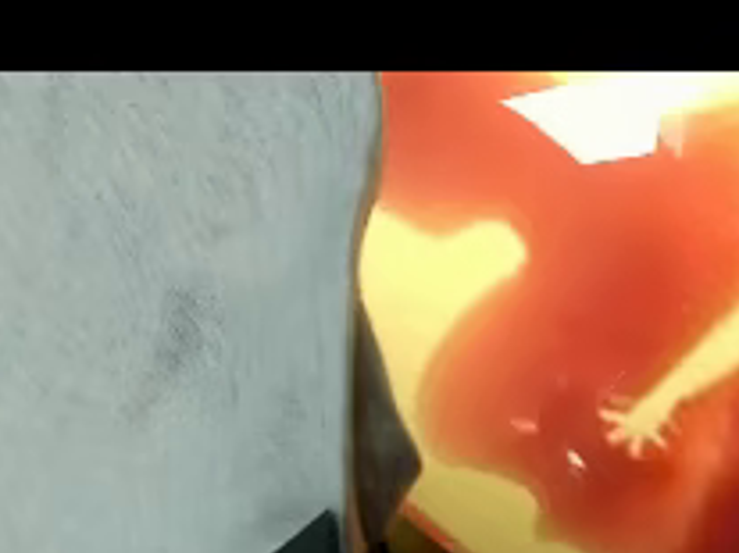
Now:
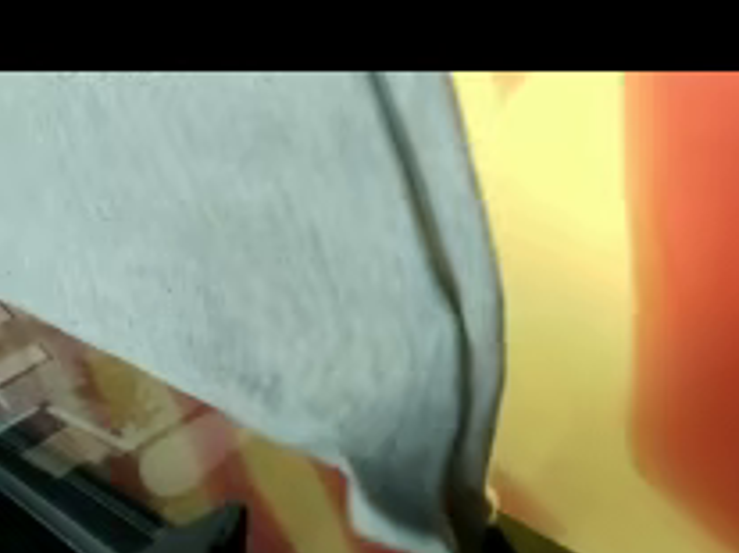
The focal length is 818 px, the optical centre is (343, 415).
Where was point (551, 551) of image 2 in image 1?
on the gripper
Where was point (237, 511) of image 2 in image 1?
on the gripper
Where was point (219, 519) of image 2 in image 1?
on the gripper
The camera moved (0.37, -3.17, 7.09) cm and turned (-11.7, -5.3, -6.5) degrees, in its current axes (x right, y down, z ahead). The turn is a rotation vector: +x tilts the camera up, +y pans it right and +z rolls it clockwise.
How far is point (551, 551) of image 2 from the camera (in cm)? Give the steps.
Match in image 1: it moves with the camera, so can't triangulate
Estimated depth ≈ 13.9 cm
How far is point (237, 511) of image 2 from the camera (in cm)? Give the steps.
Match in image 1: it moves with the camera, so can't triangulate
Estimated depth ≈ 15.9 cm
